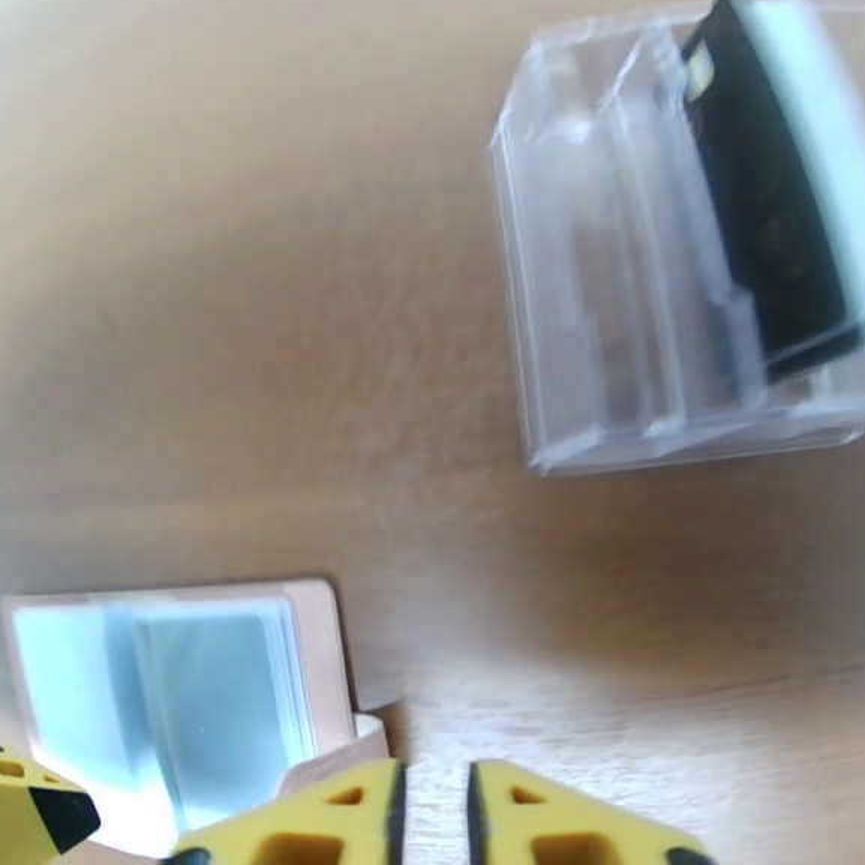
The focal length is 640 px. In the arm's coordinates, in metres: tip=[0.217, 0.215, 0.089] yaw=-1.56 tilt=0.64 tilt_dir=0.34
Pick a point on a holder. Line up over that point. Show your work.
Holder: at (183, 696)
Spot straight below the gripper: (528, 667)
Offset right in the image ≈ -0.106 m
Offset up in the image ≈ -0.018 m
Image right, in the arm's axes = (cos(yaw), sin(yaw)) = (cos(-1.56), sin(-1.56)) = (0.011, -1.000)
Image up, in the arm's axes = (-sin(yaw), cos(yaw)) = (1.000, 0.011)
Move = offset right · image right + offset up · image up = -0.106 · (0.011, -1.000) + (-0.018) · (1.000, 0.011) = (-0.019, 0.106) m
New position = tip + move = (0.217, 0.215) + (-0.019, 0.106) = (0.198, 0.321) m
Distance to move = √((-0.019)² + 0.106²) = 0.108 m
Lined up before moving (within 0.02 m)? 0.108 ≥ 0.02, so no
